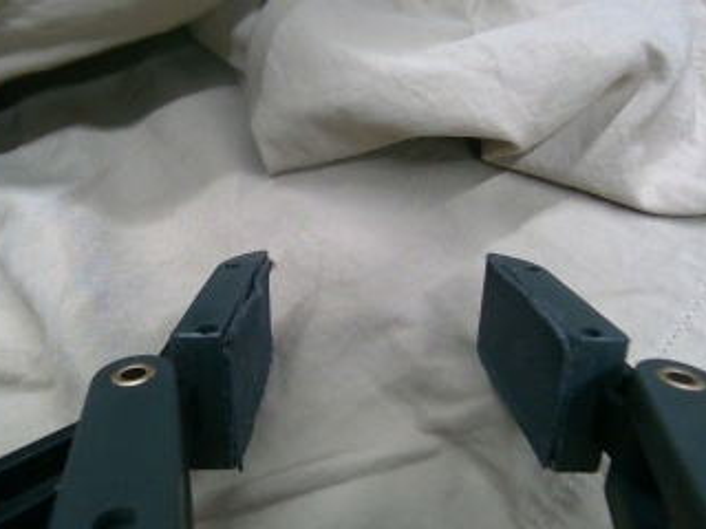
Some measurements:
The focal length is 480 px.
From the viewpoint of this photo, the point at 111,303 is 13.6 centimeters away.
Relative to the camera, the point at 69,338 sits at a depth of 12.9 centimeters.
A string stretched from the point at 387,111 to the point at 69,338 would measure 10.8 centimeters.
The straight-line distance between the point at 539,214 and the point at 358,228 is 5.6 centimeters.
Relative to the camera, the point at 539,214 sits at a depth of 15.0 centimeters.
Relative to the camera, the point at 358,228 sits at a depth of 14.9 centimeters.
